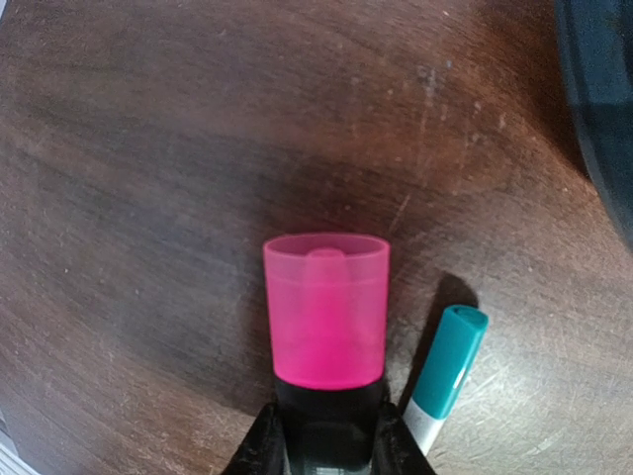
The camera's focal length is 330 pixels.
Q: distance from camera to the point at [429, 178] (m)?
A: 0.073
Q: Do you see a pink-capped highlighter anywhere?
A: yes
Q: Camera distance of the tape (m)?
A: not in frame
Q: Give an estimate of the distance between the point at [67, 81] and the point at [58, 230]. In m, please.
A: 0.046
Q: Find the teal-capped marker. Give the pixel, then the depth in m.
A: [450, 361], 0.077 m
